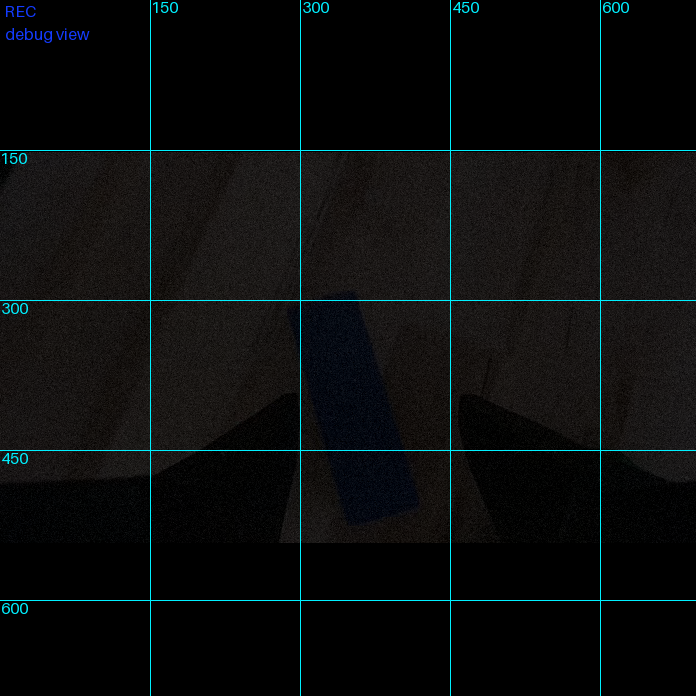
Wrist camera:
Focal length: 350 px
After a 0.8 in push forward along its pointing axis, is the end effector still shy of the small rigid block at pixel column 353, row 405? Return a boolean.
false
